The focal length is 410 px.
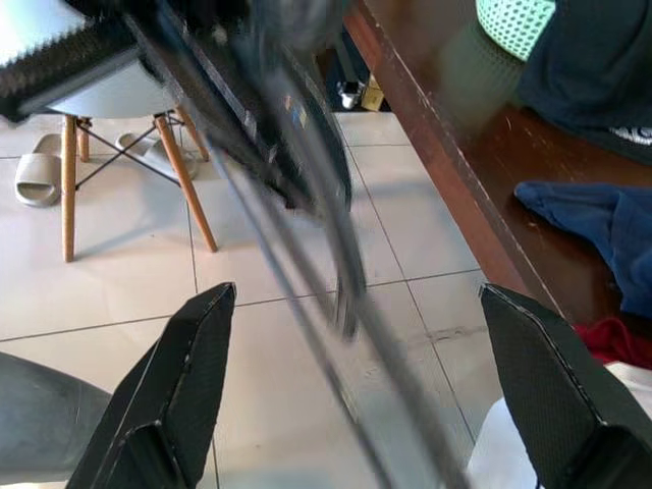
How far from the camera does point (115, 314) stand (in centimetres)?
90.4

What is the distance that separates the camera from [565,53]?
0.402 metres

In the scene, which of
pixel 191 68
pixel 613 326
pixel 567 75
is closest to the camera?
pixel 191 68

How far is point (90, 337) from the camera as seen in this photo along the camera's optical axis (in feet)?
2.843

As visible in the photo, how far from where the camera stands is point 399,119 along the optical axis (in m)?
0.461

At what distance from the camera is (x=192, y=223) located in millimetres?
1100

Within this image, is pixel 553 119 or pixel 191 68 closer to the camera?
pixel 191 68

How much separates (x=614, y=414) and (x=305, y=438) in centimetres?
83.5

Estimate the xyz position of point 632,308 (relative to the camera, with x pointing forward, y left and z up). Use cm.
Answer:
(28.3, -21.1, -4.7)

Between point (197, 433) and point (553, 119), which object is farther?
point (553, 119)

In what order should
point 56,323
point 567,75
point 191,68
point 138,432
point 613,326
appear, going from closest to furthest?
point 138,432 → point 191,68 → point 613,326 → point 567,75 → point 56,323

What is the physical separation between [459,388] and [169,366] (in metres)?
0.962

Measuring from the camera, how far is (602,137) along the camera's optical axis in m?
0.434

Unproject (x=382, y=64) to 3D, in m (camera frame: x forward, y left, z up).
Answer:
(0.489, -0.066, 0.209)

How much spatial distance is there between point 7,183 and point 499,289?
1308 mm

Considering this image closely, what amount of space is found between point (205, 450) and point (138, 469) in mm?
20

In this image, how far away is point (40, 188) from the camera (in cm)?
107.6

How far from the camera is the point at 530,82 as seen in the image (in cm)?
43.1

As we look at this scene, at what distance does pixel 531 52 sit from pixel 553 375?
44.3 cm

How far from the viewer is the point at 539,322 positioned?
0.276ft

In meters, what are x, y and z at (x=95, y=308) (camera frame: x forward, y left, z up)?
(0.907, 0.513, -0.151)

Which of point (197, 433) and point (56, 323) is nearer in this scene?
point (197, 433)

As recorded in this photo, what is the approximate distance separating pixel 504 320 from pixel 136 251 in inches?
41.48
